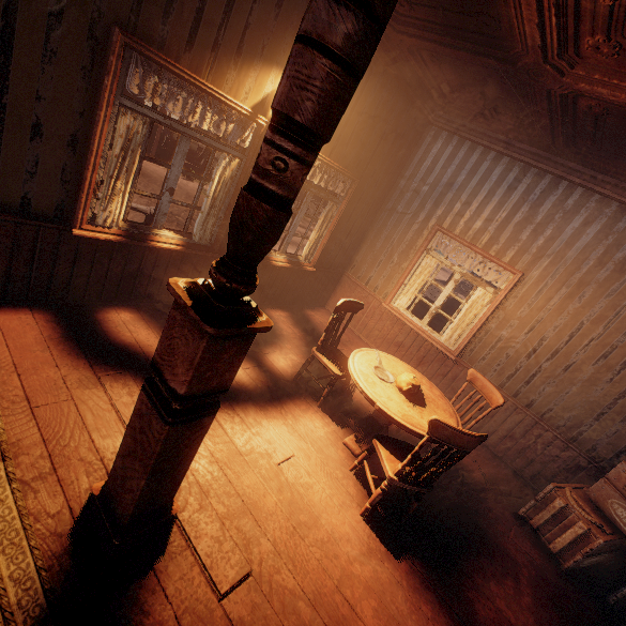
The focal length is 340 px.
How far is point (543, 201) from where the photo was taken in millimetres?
4902

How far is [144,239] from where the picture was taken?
3647 millimetres

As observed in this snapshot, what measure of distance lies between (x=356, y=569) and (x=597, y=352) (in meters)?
4.26

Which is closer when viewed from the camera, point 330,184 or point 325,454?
point 325,454

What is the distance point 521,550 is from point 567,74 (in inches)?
184

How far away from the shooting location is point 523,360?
198 inches

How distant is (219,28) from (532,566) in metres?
6.02

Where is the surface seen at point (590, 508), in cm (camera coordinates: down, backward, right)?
(224, -378, 316)

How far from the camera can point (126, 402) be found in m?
2.85

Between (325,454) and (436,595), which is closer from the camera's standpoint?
(436,595)

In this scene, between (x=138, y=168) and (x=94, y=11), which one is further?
(x=138, y=168)

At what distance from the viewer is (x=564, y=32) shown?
8.33ft

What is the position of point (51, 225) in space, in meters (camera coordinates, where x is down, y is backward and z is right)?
(-0.76, -3.06, -2.28)

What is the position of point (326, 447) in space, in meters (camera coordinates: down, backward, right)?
(1.42, -3.55, 0.15)

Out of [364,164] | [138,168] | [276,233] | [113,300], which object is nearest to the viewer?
[276,233]

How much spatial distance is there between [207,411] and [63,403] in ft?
5.29

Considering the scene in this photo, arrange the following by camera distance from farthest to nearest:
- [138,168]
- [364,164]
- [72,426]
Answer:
[364,164] → [138,168] → [72,426]

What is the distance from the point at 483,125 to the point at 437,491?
16.9 feet

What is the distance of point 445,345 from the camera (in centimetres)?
567

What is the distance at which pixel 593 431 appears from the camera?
4.54 m

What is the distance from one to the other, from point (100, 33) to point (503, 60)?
136 inches

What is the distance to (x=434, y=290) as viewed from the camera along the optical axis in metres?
19.2

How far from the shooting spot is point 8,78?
2.42 metres
